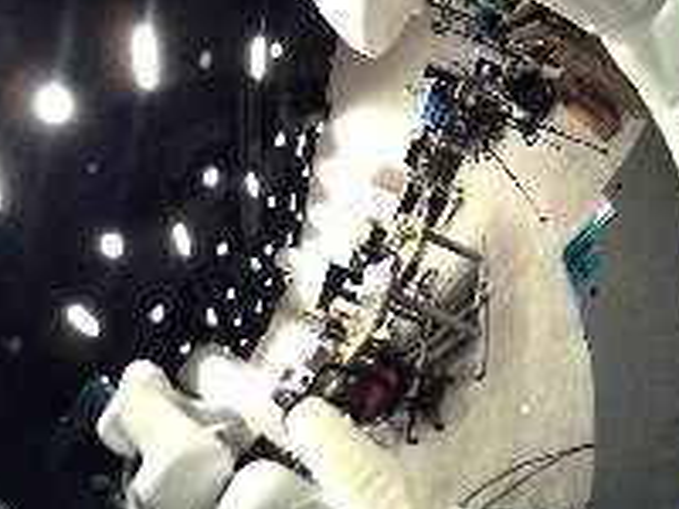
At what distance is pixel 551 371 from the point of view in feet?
3.145

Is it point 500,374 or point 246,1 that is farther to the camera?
point 246,1

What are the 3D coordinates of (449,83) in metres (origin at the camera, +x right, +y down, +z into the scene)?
(1.920, -2.923, 3.603)

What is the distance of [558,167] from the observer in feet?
4.805

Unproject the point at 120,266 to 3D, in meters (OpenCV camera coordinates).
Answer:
(-3.296, 0.276, 3.159)

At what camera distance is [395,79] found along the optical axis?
451.3 cm

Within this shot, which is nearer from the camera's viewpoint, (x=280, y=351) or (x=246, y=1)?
(x=246, y=1)

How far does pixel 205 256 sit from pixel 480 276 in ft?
15.854

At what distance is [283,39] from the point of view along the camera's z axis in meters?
3.590

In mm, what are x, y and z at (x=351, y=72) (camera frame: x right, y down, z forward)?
(255, -4093, 4935)

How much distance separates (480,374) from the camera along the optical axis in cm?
154.2

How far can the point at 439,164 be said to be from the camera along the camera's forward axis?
4.356 metres

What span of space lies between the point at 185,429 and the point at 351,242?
651.0 cm

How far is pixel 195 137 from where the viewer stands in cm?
333.9

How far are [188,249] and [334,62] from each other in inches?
202.59

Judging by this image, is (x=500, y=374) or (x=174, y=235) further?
(x=174, y=235)

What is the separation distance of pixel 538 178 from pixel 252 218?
5298 millimetres

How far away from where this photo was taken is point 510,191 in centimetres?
217.8

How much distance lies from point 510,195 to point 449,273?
120.0 cm

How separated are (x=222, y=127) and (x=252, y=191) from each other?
5.205 ft

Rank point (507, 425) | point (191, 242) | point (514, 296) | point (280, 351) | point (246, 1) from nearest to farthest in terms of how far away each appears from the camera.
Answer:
point (507, 425) < point (514, 296) < point (246, 1) < point (191, 242) < point (280, 351)

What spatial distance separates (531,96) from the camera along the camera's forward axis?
168.2 cm

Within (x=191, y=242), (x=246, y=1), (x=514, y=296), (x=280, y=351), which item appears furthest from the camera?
(x=280, y=351)
